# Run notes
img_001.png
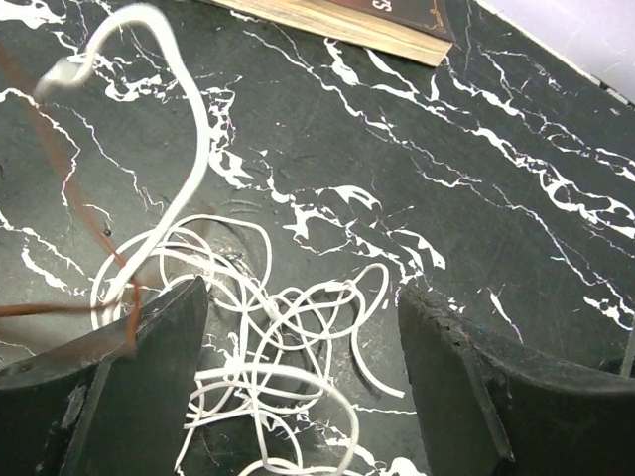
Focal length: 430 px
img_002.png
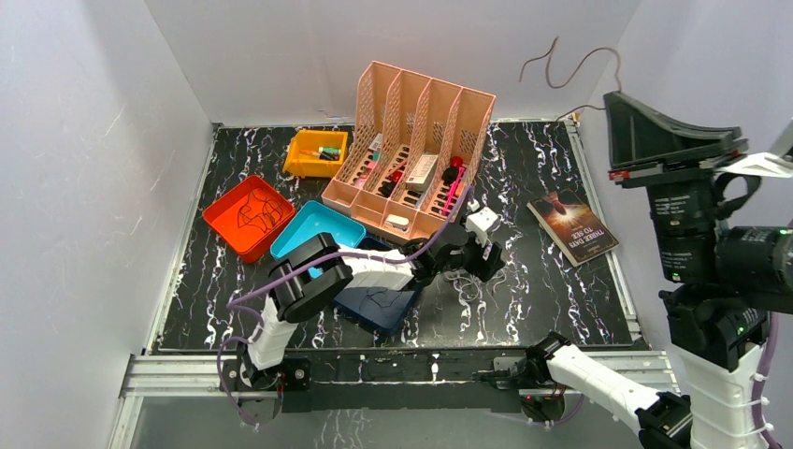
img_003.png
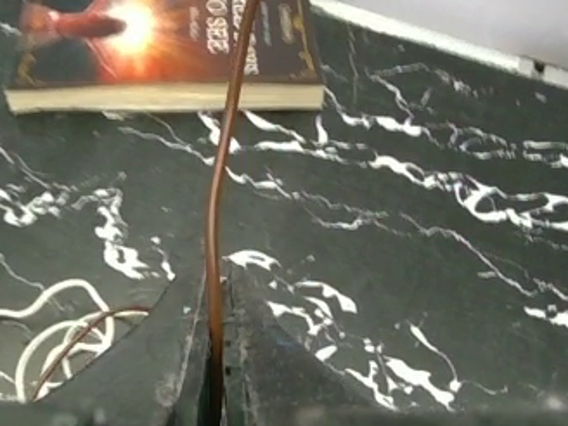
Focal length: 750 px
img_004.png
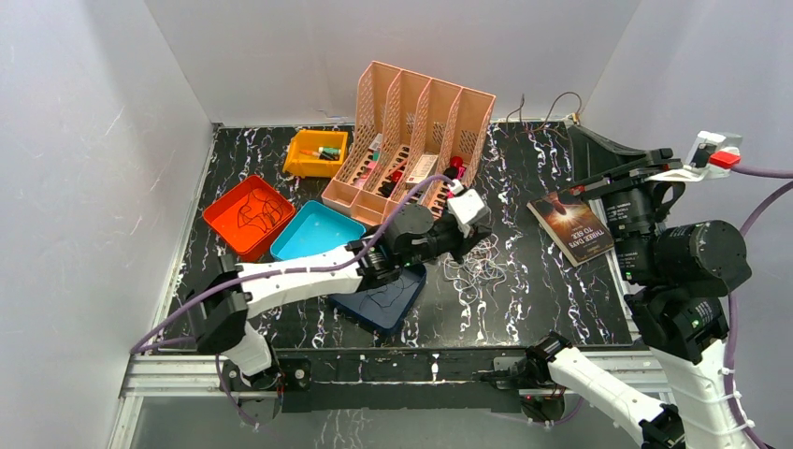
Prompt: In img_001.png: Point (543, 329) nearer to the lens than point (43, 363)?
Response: nope

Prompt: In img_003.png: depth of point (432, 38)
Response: 56 cm.

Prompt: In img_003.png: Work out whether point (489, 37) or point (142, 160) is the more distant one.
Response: Point (489, 37) is deeper.

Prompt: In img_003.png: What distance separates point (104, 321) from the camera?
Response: It's about 41 cm away.

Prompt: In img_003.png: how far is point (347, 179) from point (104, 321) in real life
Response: My estimate is 18 cm.

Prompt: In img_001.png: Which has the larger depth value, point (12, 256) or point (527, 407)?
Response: Point (12, 256), by depth.

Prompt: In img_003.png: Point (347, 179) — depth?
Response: 48 cm from the camera.

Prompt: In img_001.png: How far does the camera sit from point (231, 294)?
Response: Its depth is about 21 cm.

